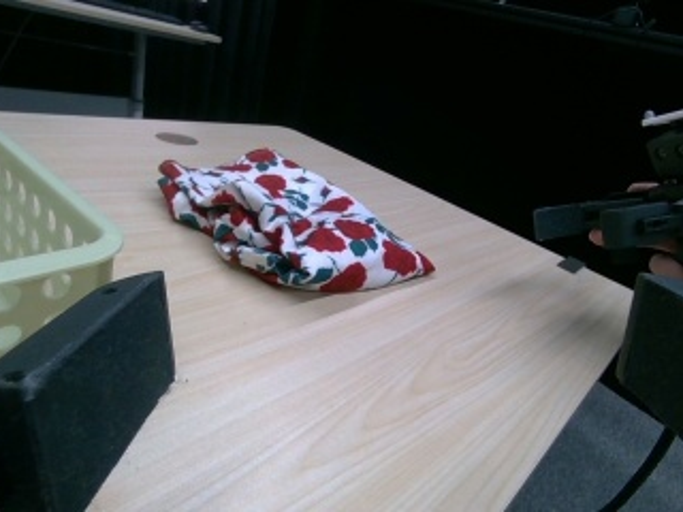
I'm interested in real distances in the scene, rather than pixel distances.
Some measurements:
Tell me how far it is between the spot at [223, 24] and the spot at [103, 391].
228.7 cm

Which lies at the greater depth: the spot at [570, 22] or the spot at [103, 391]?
the spot at [570, 22]

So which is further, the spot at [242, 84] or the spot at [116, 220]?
the spot at [242, 84]

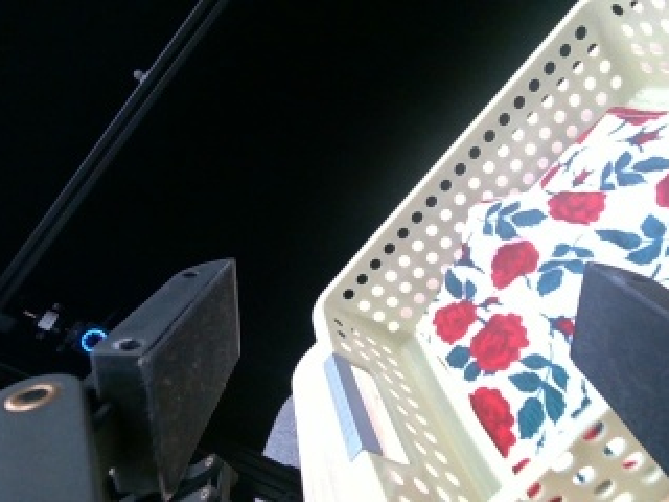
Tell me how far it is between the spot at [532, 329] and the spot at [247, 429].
126.3 cm

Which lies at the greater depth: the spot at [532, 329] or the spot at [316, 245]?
the spot at [316, 245]

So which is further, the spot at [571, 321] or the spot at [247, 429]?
the spot at [247, 429]

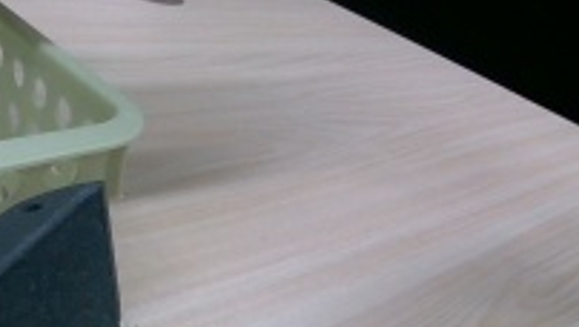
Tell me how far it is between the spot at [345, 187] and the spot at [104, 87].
18.6 cm

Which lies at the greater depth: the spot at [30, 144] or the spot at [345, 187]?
the spot at [345, 187]

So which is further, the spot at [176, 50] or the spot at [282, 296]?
the spot at [176, 50]

